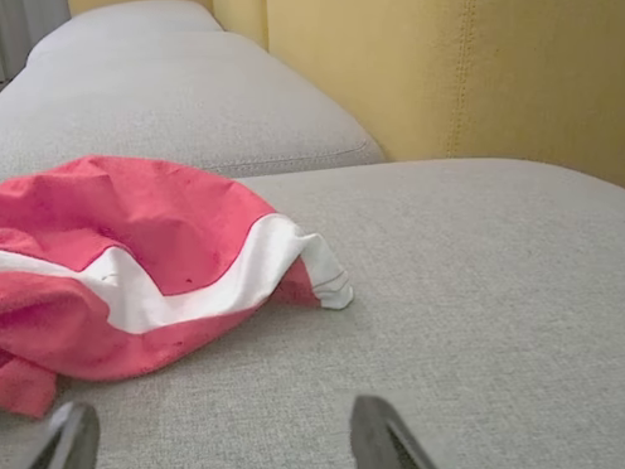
Point to the yellow backrest, then give the depth in millimeters. Answer: (492, 5), 675 millimeters
